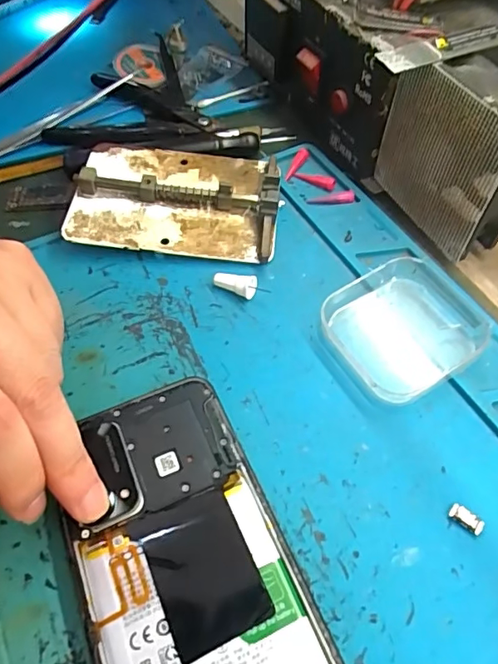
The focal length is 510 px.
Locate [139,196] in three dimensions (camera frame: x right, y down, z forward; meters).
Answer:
(-0.064, -0.079, 0.293)

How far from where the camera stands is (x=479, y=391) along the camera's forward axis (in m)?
0.229

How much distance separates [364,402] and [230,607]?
0.329ft

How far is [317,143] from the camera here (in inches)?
13.06

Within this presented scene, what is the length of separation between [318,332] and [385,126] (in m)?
0.125

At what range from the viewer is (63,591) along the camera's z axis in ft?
0.622

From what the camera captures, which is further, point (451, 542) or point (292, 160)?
point (292, 160)

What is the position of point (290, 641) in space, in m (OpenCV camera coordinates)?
(0.014, 0.102, 0.172)

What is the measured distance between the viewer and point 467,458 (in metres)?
0.215

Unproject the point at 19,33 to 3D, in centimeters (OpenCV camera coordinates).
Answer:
(-20.2, -26.3, 44.0)

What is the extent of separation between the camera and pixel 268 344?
25.1cm

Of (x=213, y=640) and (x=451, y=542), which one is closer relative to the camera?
(x=213, y=640)

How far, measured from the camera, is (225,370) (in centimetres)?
24.2

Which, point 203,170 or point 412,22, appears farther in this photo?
point 203,170

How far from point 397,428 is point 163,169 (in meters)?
0.203

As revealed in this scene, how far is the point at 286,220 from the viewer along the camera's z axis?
0.987 feet

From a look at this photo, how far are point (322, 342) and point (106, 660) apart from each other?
15.3cm

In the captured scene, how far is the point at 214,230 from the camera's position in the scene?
28.7 centimetres

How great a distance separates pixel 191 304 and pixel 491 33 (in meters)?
0.196

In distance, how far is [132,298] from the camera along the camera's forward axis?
0.881 feet

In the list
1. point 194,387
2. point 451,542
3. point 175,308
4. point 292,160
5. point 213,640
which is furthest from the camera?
point 292,160

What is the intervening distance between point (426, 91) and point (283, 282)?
0.387 ft

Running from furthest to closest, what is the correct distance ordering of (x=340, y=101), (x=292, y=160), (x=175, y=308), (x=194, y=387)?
(x=292, y=160) → (x=340, y=101) → (x=175, y=308) → (x=194, y=387)
